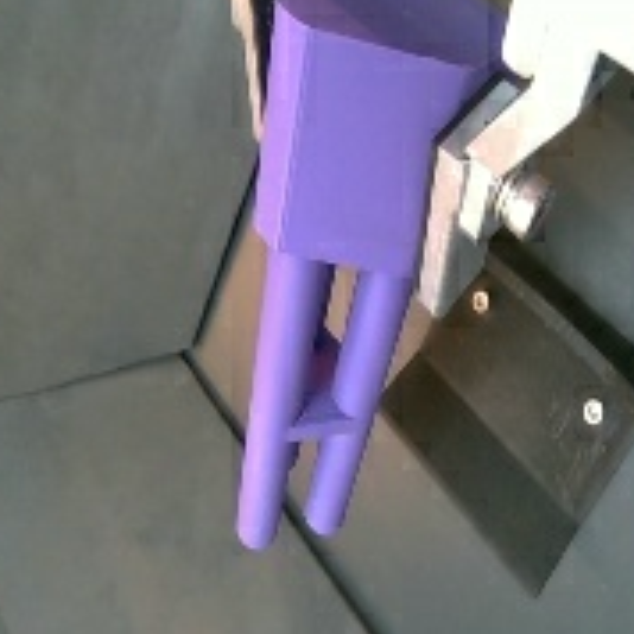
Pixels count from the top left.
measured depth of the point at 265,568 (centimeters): 42.0
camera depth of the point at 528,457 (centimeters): 31.8
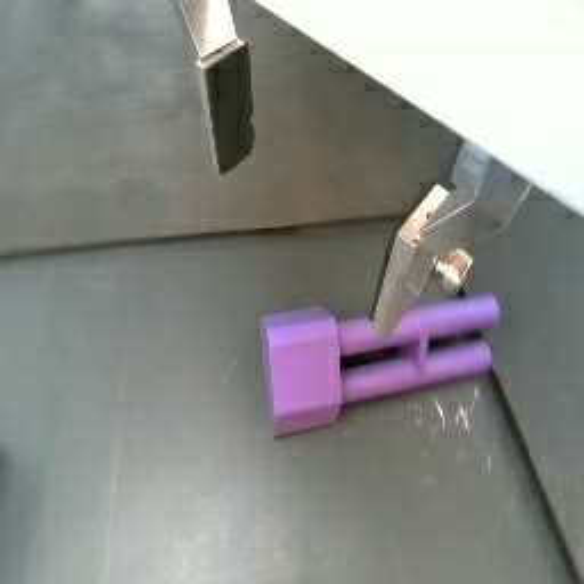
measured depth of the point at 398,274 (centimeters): 12.2
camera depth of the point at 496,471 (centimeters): 21.8
